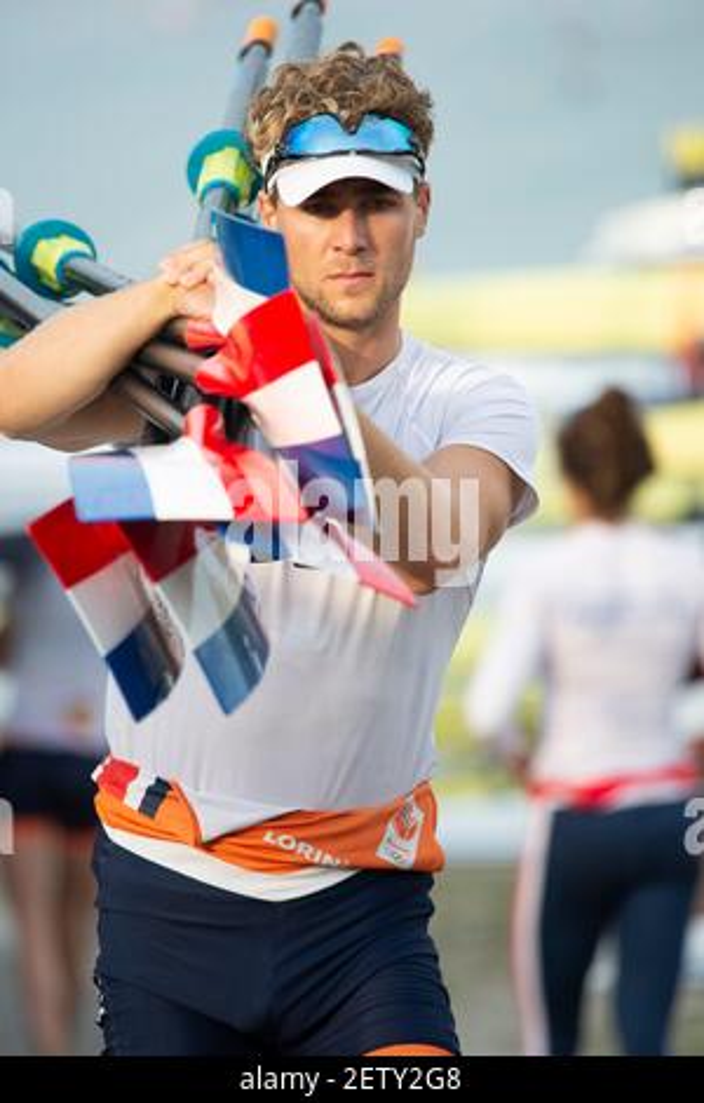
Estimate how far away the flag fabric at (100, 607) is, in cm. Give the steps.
Edges: (56, 506), (166, 698)
Actual span ≈ 26.7 cm
Span in the image = sqrt((166 - 56)^2 + (698 - 506)^2) = 221 px
Focal length ≈ 4780 px
Distance from the camera = focal length * actual span / span in the image = 4780 * 26.7 / 221 = 577.5 cm
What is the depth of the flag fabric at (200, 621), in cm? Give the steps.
Edges: (124, 523), (232, 713)
Actual span ≈ 25.5 cm
Span in the image = sqrt((232 - 124)^2 + (713 - 523)^2) = 219 px
Distance from the camera = focal length * actual span / span in the image = 4780 * 25.5 / 219 = 556.6 cm
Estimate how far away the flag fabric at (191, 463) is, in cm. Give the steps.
Edges: (69, 481), (293, 481)
Actual span ≈ 25.4 cm
Span in the image = 293 - 69 = 224 px
Distance from the camera = focal length * actual span / span in the image = 4780 * 25.4 / 224 = 542.0 cm
